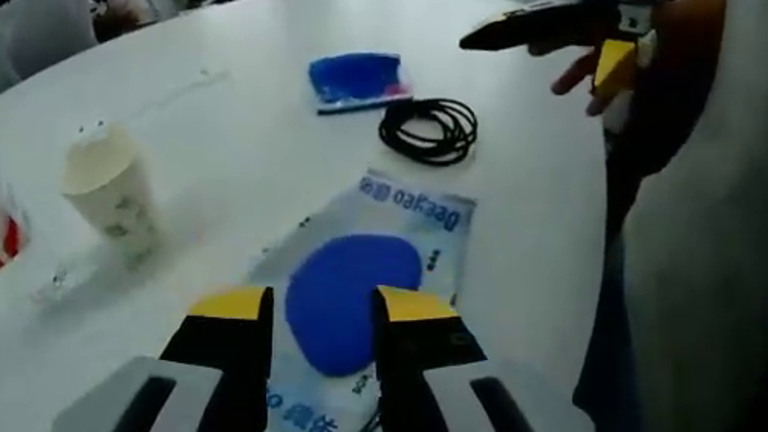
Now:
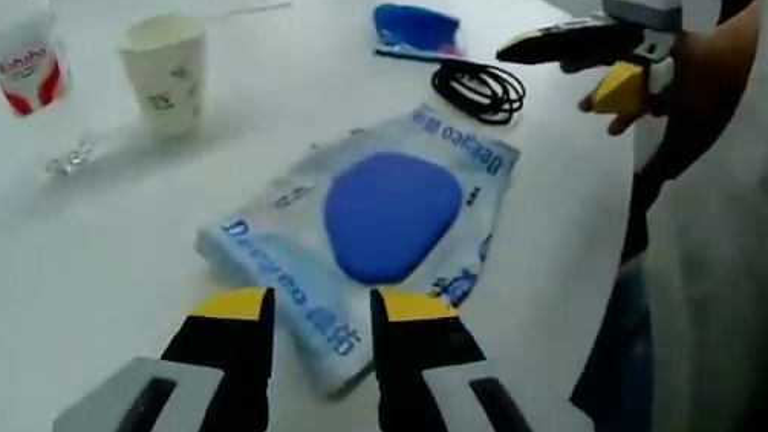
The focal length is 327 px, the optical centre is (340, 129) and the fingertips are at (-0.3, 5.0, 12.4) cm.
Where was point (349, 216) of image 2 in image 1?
[312, 314]
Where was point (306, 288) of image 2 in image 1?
[281, 391]
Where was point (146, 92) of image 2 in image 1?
[100, 224]
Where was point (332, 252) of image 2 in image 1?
[301, 352]
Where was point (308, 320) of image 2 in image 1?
[286, 420]
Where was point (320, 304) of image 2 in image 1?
[296, 402]
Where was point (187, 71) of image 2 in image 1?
[131, 199]
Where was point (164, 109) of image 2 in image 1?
[121, 235]
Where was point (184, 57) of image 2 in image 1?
[124, 186]
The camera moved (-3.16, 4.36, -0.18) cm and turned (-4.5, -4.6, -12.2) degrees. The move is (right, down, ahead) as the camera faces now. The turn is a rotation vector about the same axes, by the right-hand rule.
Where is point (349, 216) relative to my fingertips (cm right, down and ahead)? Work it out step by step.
In image 1: (312, 314)
Lens distortion: too large to triangulate
Depth ≈ 19.2 cm
Right of the camera ≈ 0.5 cm
Down from the camera ≈ 5.3 cm
From the fingertips = (right, down, depth) - fingertips = (0.5, 5.3, 19.2) - (-0.3, 5.0, 12.4) = (0.8, 0.3, 6.8) cm
If I closed now, would that point be between the fingertips? no
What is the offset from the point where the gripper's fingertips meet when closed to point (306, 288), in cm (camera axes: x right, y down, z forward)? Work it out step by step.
In image 1: (281, 391)
Lens distortion: too large to triangulate
Depth ≈ 14.9 cm
Right of the camera ≈ -1.7 cm
Down from the camera ≈ 8.0 cm
From the fingertips = (right, down, depth) - fingertips = (-1.7, 8.0, 14.9) - (-0.3, 5.0, 12.4) = (-1.4, 3.0, 2.5) cm
If I closed now, would that point be between the fingertips? no
